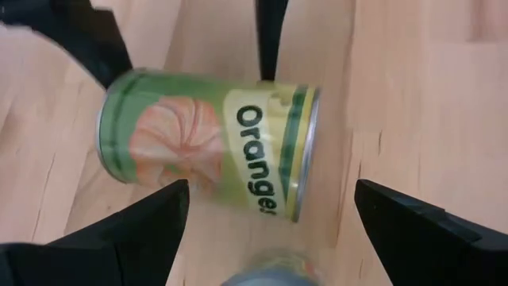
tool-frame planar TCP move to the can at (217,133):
Left 1.0 inches, up 0.8 inches
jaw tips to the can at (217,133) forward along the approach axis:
0.3 inches
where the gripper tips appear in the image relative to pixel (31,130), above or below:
Below
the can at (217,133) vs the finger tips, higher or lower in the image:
Higher
